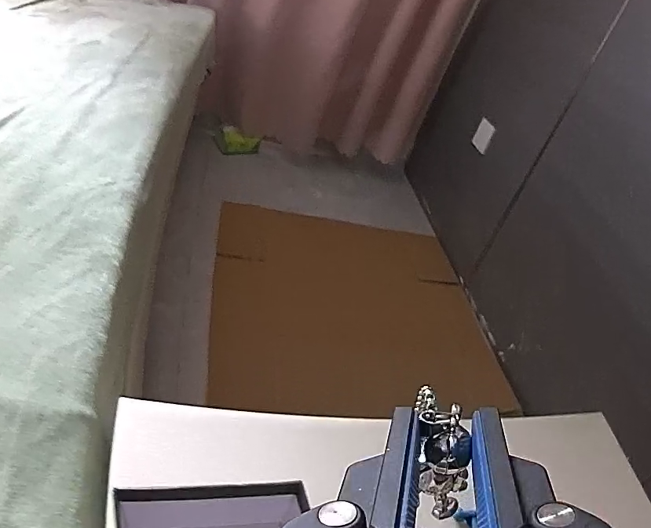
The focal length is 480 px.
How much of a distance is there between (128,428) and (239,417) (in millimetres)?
81

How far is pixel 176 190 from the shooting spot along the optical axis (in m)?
1.325

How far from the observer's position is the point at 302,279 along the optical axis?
1.169 m

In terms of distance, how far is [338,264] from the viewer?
1.248m

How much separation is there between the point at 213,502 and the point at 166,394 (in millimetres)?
645

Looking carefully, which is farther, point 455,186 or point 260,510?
point 455,186

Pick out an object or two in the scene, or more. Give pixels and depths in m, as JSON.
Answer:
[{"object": "cardboard sheet", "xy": [327, 302], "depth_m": 1.129}, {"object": "open black box", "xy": [205, 515], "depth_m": 0.231}, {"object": "tabletop", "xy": [252, 440], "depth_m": 0.316}, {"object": "dark blue charm", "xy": [447, 449], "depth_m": 0.117}]

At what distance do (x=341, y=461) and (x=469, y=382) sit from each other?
780 mm

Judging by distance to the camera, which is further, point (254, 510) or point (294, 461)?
point (294, 461)

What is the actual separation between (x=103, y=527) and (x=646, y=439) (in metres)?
0.809

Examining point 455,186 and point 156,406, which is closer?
point 156,406

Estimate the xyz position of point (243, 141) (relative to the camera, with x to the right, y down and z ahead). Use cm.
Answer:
(-28.4, -40.4, 156.9)

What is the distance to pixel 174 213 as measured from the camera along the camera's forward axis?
4.074ft

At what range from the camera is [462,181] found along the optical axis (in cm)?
139.7

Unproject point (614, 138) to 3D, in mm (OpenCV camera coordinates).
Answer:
(569, -269, 830)

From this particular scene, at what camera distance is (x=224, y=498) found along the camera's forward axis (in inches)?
9.02

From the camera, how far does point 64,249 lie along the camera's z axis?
0.411 metres

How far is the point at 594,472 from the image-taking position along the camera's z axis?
1.143 ft
